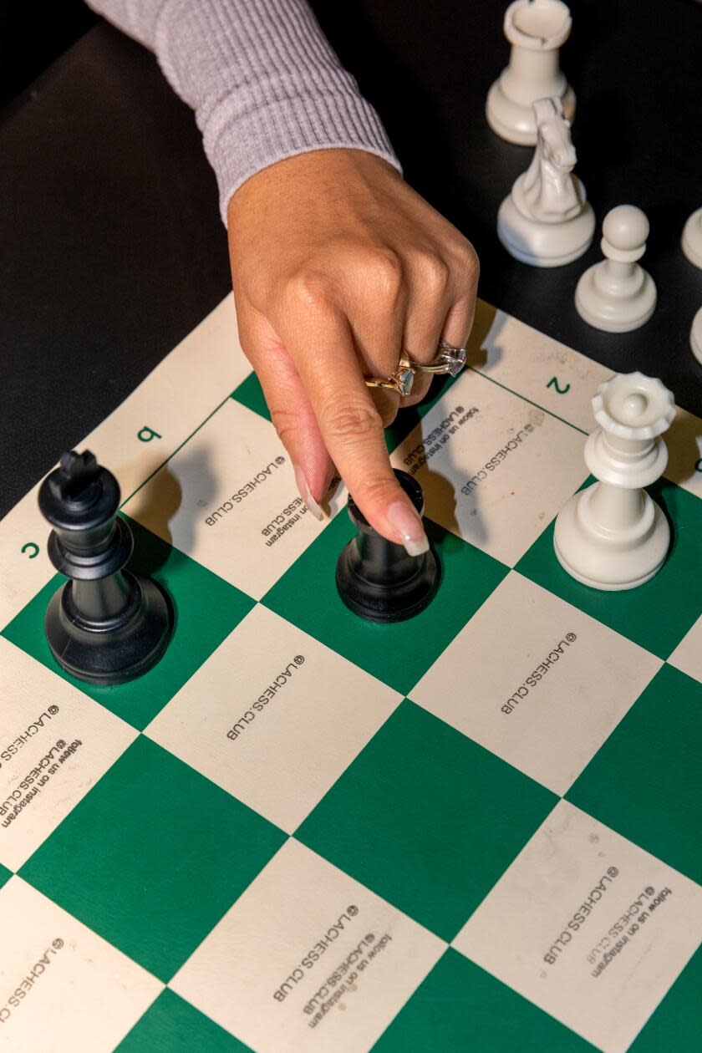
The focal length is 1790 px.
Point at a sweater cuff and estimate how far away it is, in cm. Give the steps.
Location: (287, 134)
Edge pixels: (206, 152), (378, 118)
Span in the image = √((378 - 206)² + (152 - 118)²) = 175 px
Physical span ≈ 6.3 cm
Distance from the camera = focal length · physical span / span in the image = 1790 · 6.3 / 175 = 64.4 cm
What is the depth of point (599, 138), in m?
0.69
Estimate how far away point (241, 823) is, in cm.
55.9
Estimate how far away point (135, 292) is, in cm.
65.7
